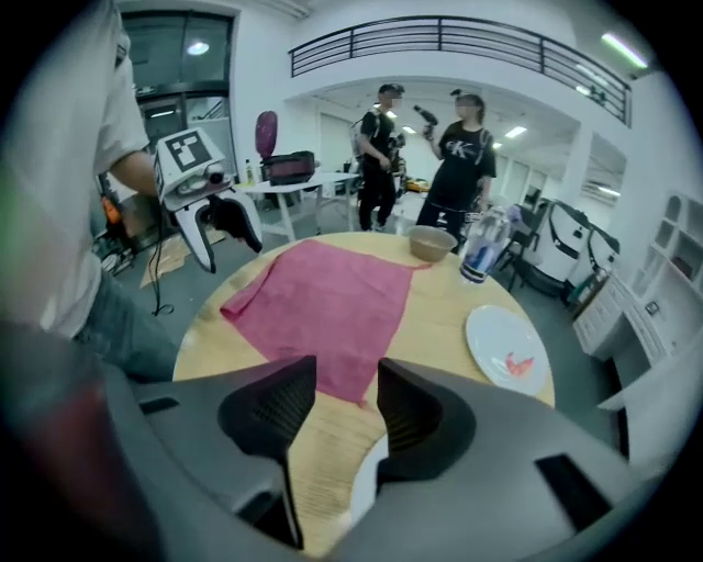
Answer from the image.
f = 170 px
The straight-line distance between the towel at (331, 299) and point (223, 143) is 10.7 feet.
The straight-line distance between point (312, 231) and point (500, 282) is 7.1 feet.
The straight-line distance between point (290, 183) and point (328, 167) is 9.3 feet.
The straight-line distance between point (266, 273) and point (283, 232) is 2.6 feet.
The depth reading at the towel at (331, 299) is 0.8 feet.
